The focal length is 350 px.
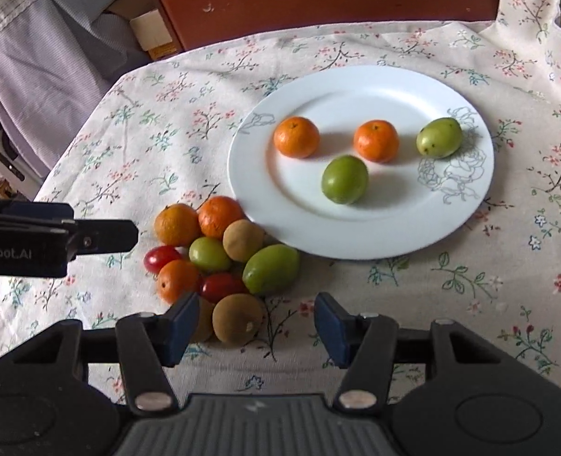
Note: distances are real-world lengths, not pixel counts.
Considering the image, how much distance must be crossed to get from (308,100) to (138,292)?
8.49 inches

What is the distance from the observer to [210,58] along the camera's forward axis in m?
0.407

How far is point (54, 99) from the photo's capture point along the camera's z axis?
0.538 meters

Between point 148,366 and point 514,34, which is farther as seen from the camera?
point 514,34

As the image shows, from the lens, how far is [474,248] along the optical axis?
189 millimetres

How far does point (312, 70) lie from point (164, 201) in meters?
0.204

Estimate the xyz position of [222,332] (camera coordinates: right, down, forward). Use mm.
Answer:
(-31, 57, 183)

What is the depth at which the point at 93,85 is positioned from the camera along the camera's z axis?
1.740ft

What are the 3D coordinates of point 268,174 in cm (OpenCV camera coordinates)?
(-0.9, -4.0, 25.7)

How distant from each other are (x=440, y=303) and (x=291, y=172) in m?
0.142

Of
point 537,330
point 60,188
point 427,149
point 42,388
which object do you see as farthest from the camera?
point 60,188

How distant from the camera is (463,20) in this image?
0.314m

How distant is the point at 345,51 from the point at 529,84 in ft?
0.657

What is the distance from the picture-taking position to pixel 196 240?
22.5 centimetres

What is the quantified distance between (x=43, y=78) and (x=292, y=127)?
56.4cm

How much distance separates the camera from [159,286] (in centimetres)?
20.7

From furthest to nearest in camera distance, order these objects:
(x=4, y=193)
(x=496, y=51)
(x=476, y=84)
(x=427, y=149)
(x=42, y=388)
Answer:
(x=4, y=193) > (x=496, y=51) > (x=476, y=84) > (x=427, y=149) > (x=42, y=388)

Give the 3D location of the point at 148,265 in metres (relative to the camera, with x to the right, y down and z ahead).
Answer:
(-0.092, 0.027, 0.231)

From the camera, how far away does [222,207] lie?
229mm

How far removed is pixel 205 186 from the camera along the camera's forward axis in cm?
27.6

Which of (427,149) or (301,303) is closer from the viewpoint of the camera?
(301,303)

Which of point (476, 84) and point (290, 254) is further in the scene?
point (476, 84)

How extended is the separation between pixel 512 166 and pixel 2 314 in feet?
1.510
